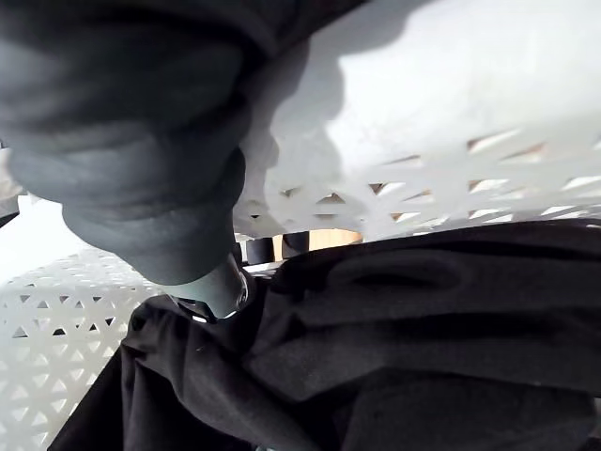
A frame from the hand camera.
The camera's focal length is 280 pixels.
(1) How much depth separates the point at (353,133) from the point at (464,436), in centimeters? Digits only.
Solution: 2.3
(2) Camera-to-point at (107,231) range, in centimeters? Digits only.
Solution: 6.4
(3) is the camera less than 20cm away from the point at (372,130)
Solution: Yes
